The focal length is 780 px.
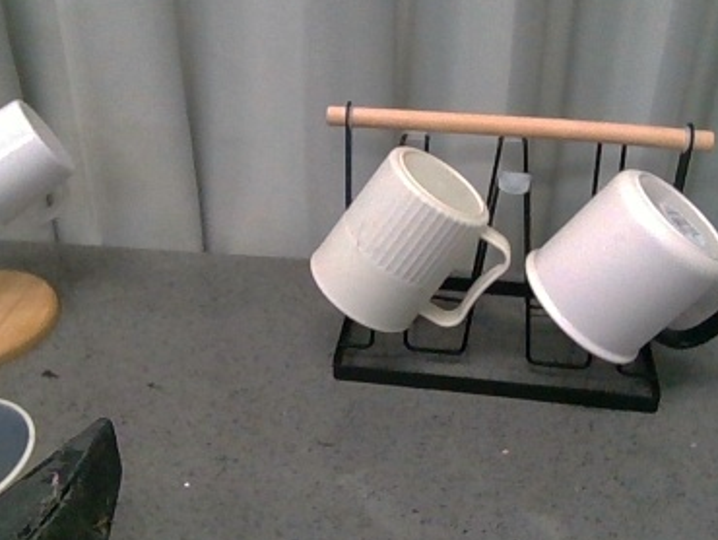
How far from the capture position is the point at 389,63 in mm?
610

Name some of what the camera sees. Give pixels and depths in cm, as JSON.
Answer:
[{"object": "black rack", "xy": [491, 364], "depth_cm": 56.0}]

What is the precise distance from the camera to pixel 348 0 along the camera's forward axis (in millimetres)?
573

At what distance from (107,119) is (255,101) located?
12.4cm

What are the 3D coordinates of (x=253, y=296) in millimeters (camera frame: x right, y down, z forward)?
(-88, 22, 643)

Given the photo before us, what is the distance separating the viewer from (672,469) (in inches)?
18.73

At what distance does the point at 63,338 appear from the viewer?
0.593m

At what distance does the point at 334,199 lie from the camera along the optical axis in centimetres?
64.6

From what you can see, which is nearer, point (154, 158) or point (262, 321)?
point (262, 321)

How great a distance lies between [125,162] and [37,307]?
0.142 m

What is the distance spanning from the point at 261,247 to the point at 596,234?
33.7cm

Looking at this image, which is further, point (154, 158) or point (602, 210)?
point (154, 158)

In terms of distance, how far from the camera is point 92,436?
0.092m

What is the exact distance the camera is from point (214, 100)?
2.102ft

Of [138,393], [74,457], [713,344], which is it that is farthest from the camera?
[713,344]

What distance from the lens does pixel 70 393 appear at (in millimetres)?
537

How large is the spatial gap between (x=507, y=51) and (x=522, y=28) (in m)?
0.020

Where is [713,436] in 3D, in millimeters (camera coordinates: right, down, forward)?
(230, 108, 501)
